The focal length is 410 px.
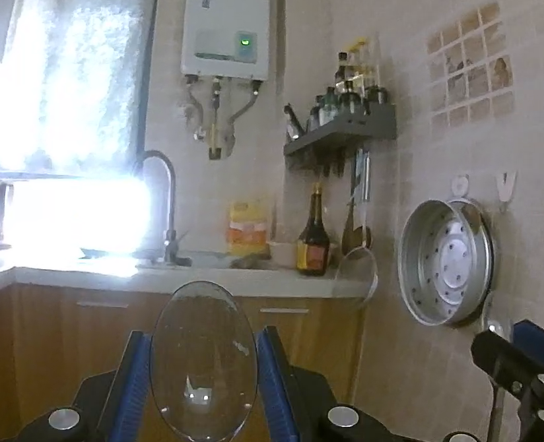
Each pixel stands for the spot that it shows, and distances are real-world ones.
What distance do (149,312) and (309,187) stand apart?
0.74m

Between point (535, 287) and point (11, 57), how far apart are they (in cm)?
196.7

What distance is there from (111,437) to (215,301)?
6.0cm

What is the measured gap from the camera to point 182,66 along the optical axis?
1502mm

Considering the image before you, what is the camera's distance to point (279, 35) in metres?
1.60

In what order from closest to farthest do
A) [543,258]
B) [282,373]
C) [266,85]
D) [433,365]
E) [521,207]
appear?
[282,373] → [543,258] → [521,207] → [433,365] → [266,85]

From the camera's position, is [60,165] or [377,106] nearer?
[377,106]

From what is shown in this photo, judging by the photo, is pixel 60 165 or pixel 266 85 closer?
pixel 60 165

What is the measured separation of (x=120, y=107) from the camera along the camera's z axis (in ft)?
5.05

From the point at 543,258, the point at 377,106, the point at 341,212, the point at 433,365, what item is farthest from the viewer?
the point at 341,212

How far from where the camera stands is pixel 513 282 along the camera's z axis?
0.64 meters

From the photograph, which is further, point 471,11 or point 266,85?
point 266,85

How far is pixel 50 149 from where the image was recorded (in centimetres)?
147.0

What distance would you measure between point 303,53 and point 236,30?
0.939 feet

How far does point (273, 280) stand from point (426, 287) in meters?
0.43

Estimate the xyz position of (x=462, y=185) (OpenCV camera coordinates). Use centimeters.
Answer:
(41.5, -8.0, 81.0)

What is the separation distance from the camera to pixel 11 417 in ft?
2.90

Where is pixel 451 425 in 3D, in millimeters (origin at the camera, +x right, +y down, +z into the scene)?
(405, 428, 738)

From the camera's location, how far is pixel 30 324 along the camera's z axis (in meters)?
0.96

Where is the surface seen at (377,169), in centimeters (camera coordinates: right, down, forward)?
(30.9, -15.1, 115.2)

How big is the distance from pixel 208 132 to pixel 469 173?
110.5 centimetres

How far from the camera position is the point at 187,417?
0.343ft

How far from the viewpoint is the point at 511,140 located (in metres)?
0.66
